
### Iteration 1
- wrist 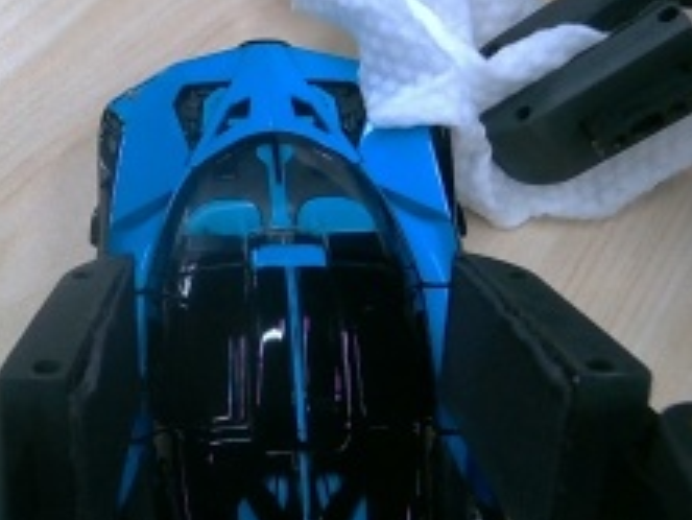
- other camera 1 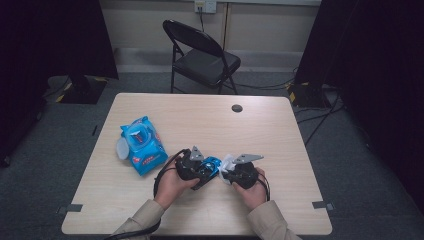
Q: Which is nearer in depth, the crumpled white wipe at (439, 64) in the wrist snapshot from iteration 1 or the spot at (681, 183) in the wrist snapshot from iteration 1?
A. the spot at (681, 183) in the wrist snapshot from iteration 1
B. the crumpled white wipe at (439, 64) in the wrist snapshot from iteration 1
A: B
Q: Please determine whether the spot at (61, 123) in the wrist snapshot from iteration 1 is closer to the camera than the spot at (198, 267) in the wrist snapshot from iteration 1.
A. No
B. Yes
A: A

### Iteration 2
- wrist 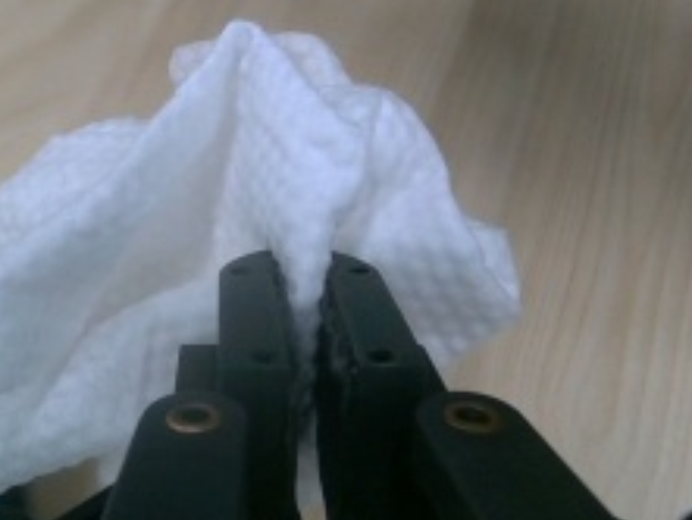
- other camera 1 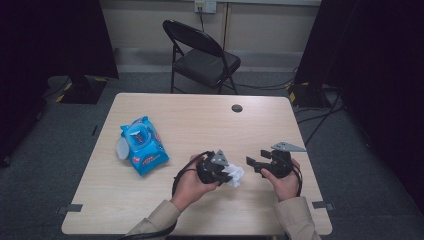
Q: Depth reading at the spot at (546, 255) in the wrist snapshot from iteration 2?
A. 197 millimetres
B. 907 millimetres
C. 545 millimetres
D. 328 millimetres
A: A
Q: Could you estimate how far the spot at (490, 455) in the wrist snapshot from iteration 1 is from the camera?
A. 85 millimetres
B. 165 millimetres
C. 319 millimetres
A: A
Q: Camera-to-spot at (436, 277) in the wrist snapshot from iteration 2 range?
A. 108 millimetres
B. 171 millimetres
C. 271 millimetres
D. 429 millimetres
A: A
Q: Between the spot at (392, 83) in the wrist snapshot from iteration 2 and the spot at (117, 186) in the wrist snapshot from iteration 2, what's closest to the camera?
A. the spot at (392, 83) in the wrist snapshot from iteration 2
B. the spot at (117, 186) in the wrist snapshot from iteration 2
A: B
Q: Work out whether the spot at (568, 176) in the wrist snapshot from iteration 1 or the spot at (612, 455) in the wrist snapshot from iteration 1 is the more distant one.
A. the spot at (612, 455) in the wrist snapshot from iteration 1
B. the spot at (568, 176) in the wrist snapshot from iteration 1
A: B
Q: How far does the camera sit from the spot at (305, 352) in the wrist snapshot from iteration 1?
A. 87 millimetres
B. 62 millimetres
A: A
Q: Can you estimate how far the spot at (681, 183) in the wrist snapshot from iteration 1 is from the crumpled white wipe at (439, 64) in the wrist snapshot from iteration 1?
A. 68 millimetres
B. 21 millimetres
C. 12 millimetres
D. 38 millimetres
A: A
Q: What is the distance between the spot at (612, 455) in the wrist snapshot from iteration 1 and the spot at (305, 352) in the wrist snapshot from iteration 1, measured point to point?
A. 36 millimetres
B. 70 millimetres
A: A
